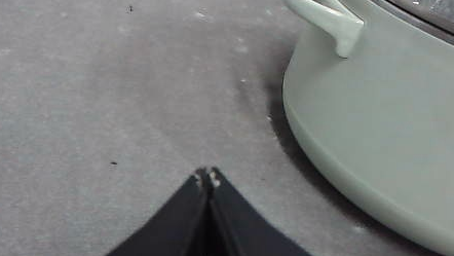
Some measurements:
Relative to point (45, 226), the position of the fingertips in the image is higher.
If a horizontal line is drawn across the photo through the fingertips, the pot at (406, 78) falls above it.
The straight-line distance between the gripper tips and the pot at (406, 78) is 6.4 in.
